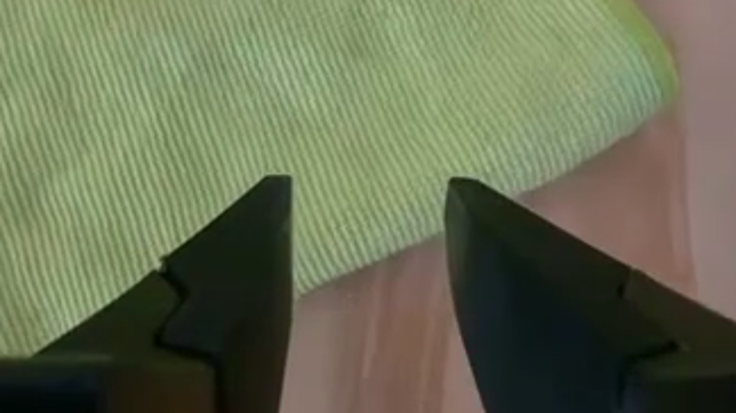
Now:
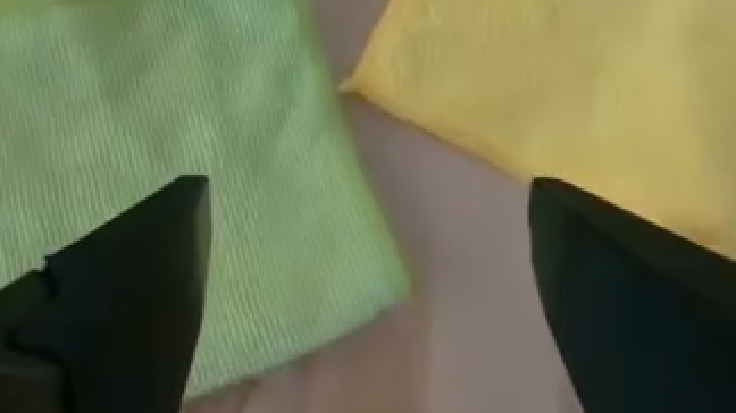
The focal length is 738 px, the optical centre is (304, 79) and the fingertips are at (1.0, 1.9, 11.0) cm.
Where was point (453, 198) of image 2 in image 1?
out of view
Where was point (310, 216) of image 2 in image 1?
[523, 14]
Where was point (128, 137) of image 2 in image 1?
out of view
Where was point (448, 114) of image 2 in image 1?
out of view
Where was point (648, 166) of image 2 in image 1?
out of view
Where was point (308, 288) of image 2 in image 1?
[546, 98]
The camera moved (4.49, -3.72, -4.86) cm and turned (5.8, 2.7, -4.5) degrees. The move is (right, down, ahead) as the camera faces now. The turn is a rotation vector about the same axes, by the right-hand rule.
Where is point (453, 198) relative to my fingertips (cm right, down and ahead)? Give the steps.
Same point in image 1: out of view, so can't triangulate
Depth by eye ~ 24.6 cm
Right of the camera = (x - centre x) * depth / focal length = (453 - 304) * 24.6 / 738 = 5.0 cm
Down from the camera = (y - centre y) * depth / focal length = (198 - 79) * 24.6 / 738 = 4.0 cm
From the fingertips = (right, down, depth) - fingertips = (5.0, 4.0, 24.6) - (1.0, 1.9, 11.0) = (4.0, 2.1, 13.6) cm
Would the fingertips close on that exact spot? no
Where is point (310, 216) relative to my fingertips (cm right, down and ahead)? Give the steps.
Same point in image 1: (523, 14)
Lens distortion: small
Without the rotation = (523, 14) rotated by (-5.8, -2.7, 4.5) degrees = (487, 105)
Disparity in x = 487 - 310 = 177 px
Pixels from centre = 487 - 304 = 183 px
Depth = (focal length * move right - pixels from centre * move ahead) / disparity = (738 * 4.49 - 183 * (-4.86)) / 177 = (3313.62 - (-889.38)) / 177 = 4203 / 177 = 23.7 cm
Right of the camera = (x - centre x) * depth / focal length = (310 - 304) * 23.7 / 738 = 0.2 cm
Down from the camera = (y - centre y) * depth / focal length = (216 - 79) * 23.7 / 738 = 4.4 cm
From the fingertips = (right, down, depth) - fingertips = (0.2, 4.4, 23.7) - (1.0, 1.9, 11.0) = (-0.8, 2.5, 12.7) cm
Would the fingertips close on that exact spot? no
